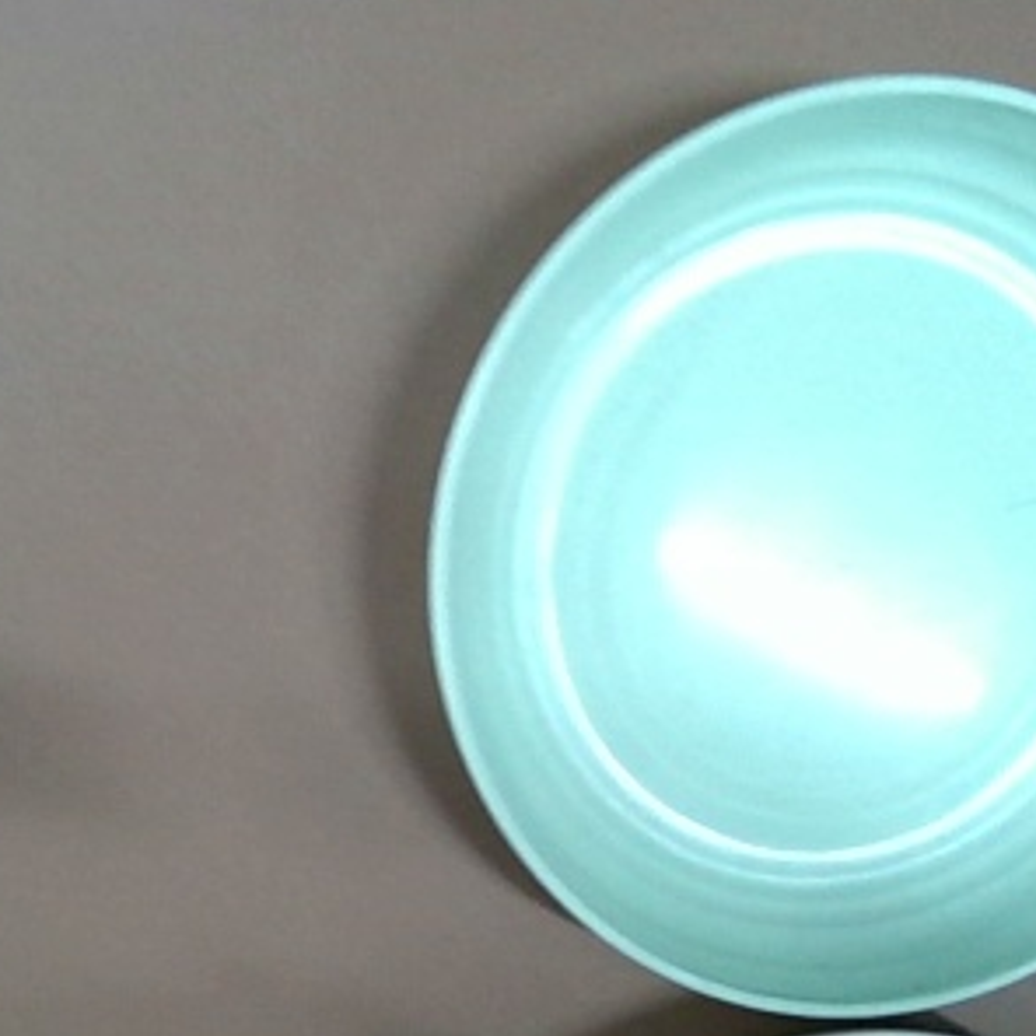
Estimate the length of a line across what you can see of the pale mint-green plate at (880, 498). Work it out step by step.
True size ≈ 19.7 cm
Edge pixels: (876, 78), (876, 1009)
Size in the image = 1009 − 78 = 931 px
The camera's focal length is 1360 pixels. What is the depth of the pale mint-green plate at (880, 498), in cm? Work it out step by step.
Distance from the camera = focal length × true size ÷ size in the image = 1360 × 19.7 ÷ 931 = 28.8 cm
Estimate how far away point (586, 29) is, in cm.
28.4
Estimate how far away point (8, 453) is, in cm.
28.6
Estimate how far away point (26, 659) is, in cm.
29.4
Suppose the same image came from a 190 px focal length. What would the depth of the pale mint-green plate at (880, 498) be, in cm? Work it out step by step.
Distance from the camera = focal length × true size ÷ size in the image = 190 × 19.7 ÷ 931 = 4.0 cm
